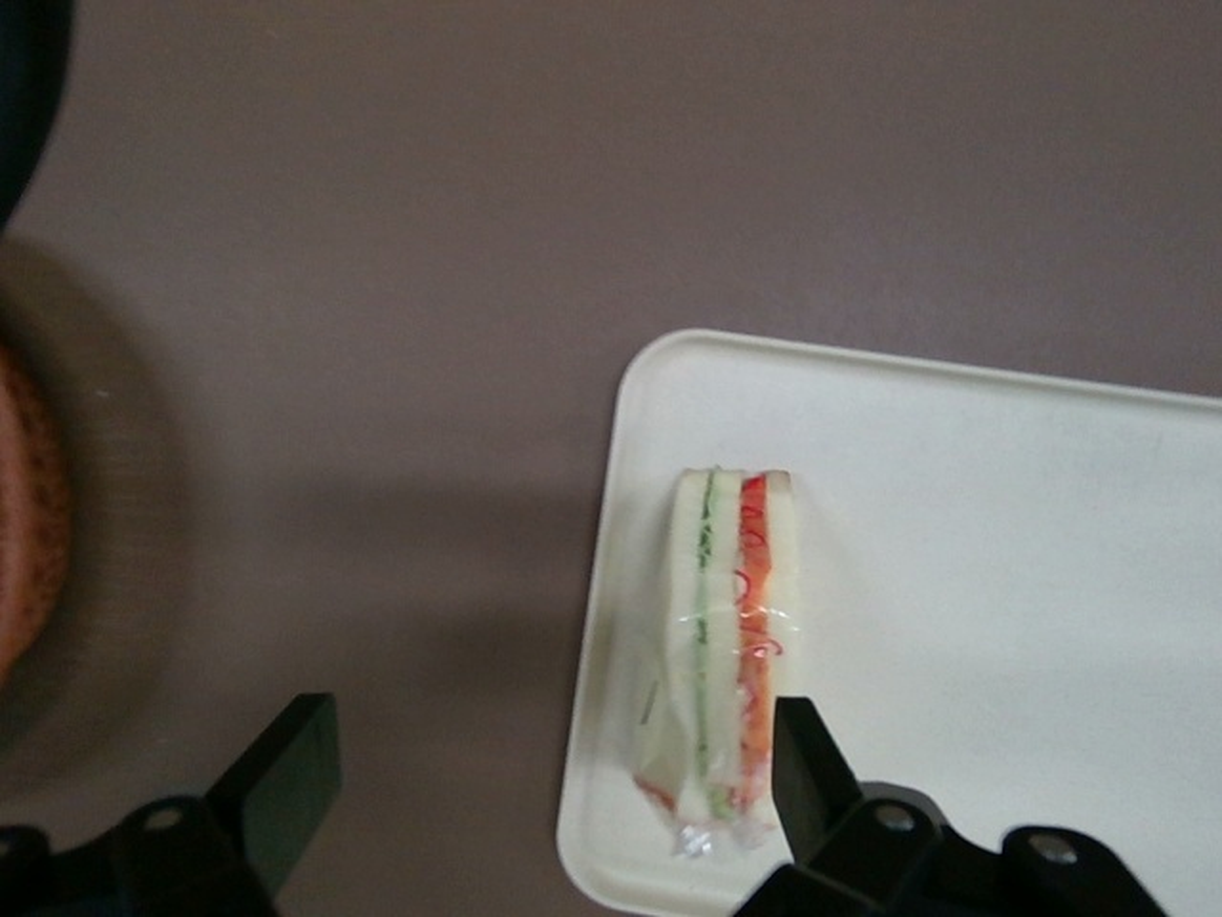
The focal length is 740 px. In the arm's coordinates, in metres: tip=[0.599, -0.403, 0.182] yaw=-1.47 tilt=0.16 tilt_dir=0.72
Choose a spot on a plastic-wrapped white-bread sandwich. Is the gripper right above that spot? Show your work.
Plastic-wrapped white-bread sandwich: at (724, 660)
Going straight down, the gripper lands at: (624, 570)
Offset right in the picture ≈ 0.041 m
Offset up in the picture ≈ -0.021 m
Picture right, in the arm's axes = (cos(yaw), sin(yaw)) = (cos(-1.47), sin(-1.47)) = (0.101, -0.995)
Picture up, in the arm's axes = (-sin(yaw), cos(yaw)) = (0.995, 0.101)
Move = offset right * picture right + offset up * picture up = 0.041 * (0.101, -0.995) + (-0.021) * (0.995, 0.101) = (-0.017, -0.043) m
Target = tip + move = (0.599, -0.403) + (-0.017, -0.043) = (0.582, -0.446) m
Distance to move = sqrt((-0.017)^2 + (-0.043)^2) = 0.046 m
Lined up (within 0.02 m)? 0.046 >= 0.02, so no
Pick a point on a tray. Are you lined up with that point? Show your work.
Tray: at (993, 631)
Going straight down, the gripper lands at: (624, 570)
Offset right in the picture ≈ 0.162 m
Offset up in the picture ≈ -0.027 m
Picture right, in the arm's axes = (cos(yaw), sin(yaw)) = (cos(-1.47), sin(-1.47)) = (0.101, -0.995)
Picture up, in the arm's axes = (-sin(yaw), cos(yaw)) = (0.995, 0.101)
Move = offset right * picture right + offset up * picture up = 0.162 * (0.101, -0.995) + (-0.027) * (0.995, 0.101) = (-0.011, -0.164) m
Target = tip + move = (0.599, -0.403) + (-0.011, -0.164) = (0.588, -0.567) m
Distance to move = sqrt((-0.011)^2 + (-0.164)^2) = 0.164 m
Lined up (within 0.02 m)? 0.164 >= 0.02, so no
